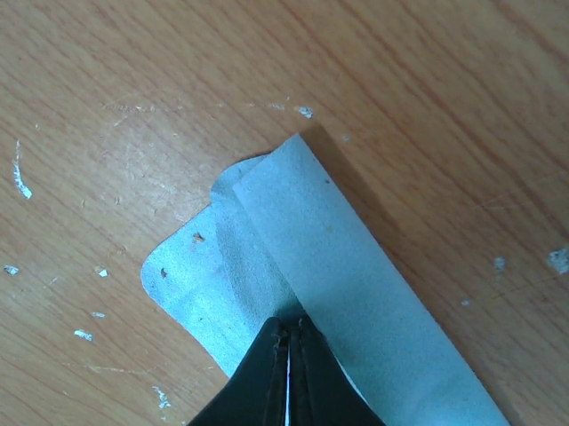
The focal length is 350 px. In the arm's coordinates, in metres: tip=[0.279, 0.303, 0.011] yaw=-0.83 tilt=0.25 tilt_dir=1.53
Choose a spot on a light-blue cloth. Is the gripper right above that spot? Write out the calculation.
Light-blue cloth: pixel (287, 243)
Going straight down, the gripper lands at: (290, 326)
Error right in the image ≈ 0.001 m
Error up in the image ≈ 0.028 m
Image right, in the arm's axes = (cos(yaw), sin(yaw)) = (cos(-0.83), sin(-0.83)) = (0.675, -0.738)
Image up, in the arm's axes = (-sin(yaw), cos(yaw)) = (0.738, 0.675)
Move = error right × image right + error up × image up = 0.001 × (0.675, -0.738) + 0.028 × (0.738, 0.675) = (0.021, 0.018) m
New position = tip + move = (0.279, 0.303) + (0.021, 0.018) = (0.300, 0.321) m
Distance to move = √(0.021² + 0.018²) = 0.028 m
Lined up (within 0.02 m)? 0.028 ≥ 0.02, so no
